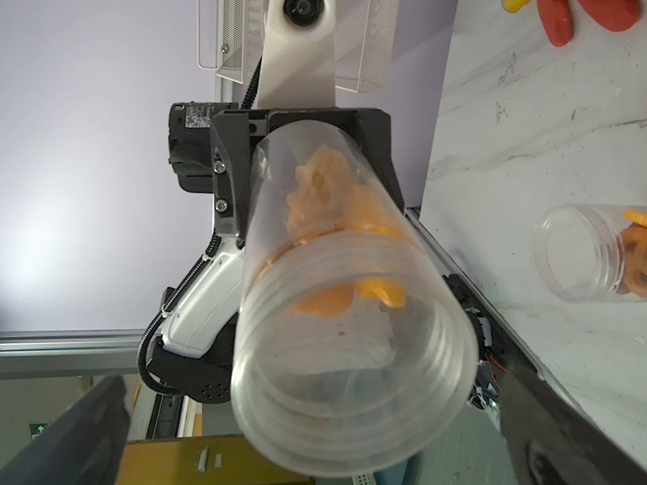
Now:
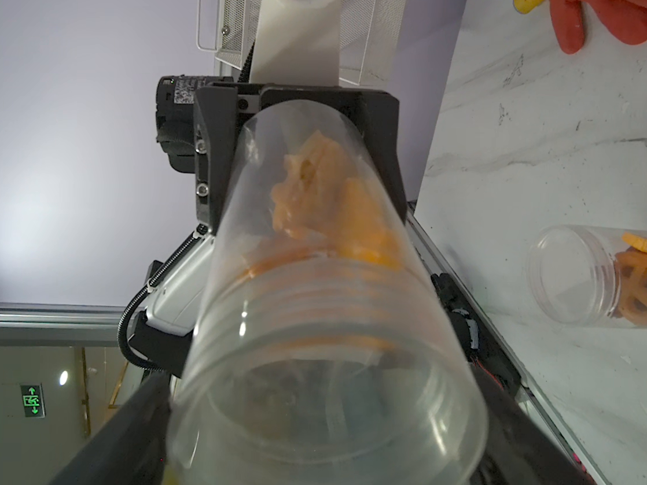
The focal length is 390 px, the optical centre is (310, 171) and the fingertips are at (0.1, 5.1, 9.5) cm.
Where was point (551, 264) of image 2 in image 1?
[556, 247]
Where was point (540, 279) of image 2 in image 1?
[546, 261]
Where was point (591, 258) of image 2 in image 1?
[595, 237]
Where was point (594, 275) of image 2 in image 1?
[598, 253]
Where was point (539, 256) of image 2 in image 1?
[544, 238]
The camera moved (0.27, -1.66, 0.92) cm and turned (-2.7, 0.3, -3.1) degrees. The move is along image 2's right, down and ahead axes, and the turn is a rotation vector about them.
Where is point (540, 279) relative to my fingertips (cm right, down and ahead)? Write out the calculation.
In image 1: (546, 261)
Lens distortion: small
Without the rotation = (546, 261) rotated by (2.7, -0.3, 3.1) degrees = (536, 254)
Parallax in y = 254 - 279 = -25 px
Pixels from centre = 254 - 171 = 83 px
Depth = (focal length * move down - pixels from centre * move ahead) / parallax = (390 * (-1.66) - 83 * 0.92) / (-25) = (-647.4 - 76.36) / (-25) = -723.76 / (-25) = 29.0 cm
Right of the camera: about 17.2 cm
Down from the camera: about 7.5 cm
From the fingertips = (right, down, depth) - fingertips = (17.2, 7.5, 29.0) - (0.1, 5.1, 9.5) = (17.1, 2.4, 19.5) cm
If I closed now, would that point be between the fingertips? no
